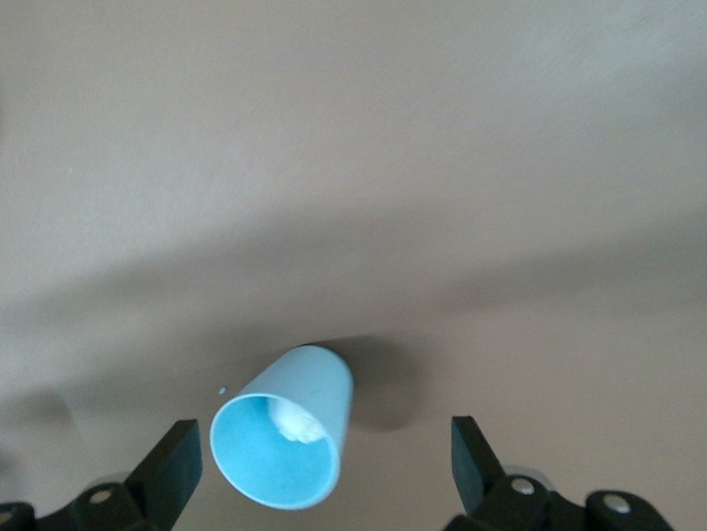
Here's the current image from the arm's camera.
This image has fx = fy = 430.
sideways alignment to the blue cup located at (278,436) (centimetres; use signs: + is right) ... -3.8
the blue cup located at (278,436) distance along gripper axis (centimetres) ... 10.7
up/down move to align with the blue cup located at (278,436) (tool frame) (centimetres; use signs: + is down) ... 6.3
